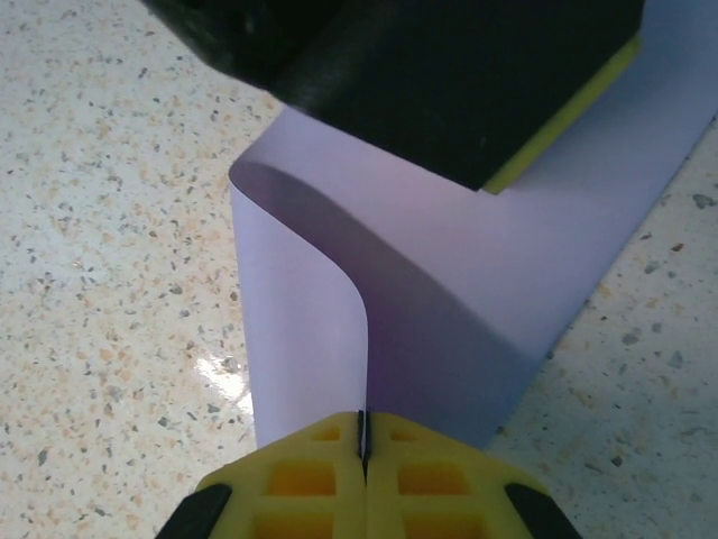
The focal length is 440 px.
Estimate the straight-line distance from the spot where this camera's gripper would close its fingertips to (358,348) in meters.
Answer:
0.026

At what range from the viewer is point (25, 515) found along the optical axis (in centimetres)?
14.2

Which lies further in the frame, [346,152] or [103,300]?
[103,300]

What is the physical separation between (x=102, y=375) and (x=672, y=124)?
0.173 meters

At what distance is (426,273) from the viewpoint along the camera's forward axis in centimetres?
11.1

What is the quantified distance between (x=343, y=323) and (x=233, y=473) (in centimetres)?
5.4

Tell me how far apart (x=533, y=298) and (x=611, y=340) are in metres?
0.020

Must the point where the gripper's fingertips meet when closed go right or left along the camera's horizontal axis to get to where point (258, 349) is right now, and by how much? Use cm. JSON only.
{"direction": "left", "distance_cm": 3.0}

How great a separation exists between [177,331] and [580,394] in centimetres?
11.2

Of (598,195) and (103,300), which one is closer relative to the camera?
(598,195)

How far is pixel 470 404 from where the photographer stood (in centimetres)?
10.5

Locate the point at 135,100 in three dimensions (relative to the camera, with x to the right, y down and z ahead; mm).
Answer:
(-77, -59, 149)

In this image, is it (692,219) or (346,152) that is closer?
(692,219)

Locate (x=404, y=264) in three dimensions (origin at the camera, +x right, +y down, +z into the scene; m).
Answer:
(0.011, -0.002, 0.113)

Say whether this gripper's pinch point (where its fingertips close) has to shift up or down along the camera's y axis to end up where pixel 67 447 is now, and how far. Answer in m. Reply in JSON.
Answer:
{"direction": "down", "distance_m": 0.021}

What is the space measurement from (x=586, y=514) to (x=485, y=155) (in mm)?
83

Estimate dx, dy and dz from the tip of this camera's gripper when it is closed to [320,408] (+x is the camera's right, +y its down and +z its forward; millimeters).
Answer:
(-12, 1, 22)

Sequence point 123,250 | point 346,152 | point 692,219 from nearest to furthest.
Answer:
point 692,219
point 346,152
point 123,250

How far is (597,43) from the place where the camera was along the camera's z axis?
0.067m

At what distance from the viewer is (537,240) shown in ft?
0.342

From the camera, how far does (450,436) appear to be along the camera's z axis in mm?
106

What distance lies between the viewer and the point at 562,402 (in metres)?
0.101

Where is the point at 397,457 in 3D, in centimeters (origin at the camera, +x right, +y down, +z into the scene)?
(0.6, 3.0, 7.1)

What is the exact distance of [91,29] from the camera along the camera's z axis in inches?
6.25

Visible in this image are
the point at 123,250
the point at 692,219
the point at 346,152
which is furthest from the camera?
the point at 123,250

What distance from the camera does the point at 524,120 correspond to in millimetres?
69

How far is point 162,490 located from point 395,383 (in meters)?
0.079
